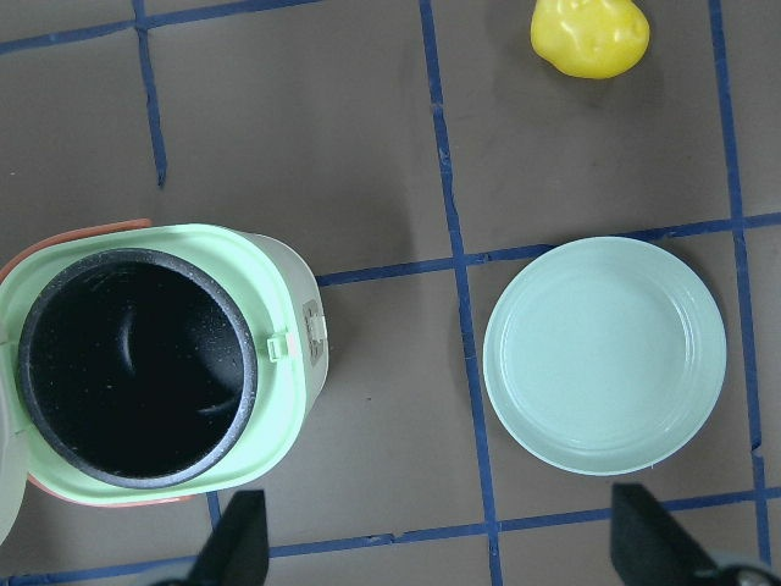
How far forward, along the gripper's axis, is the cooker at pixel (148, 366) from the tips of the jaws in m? About 0.277 m along the axis.
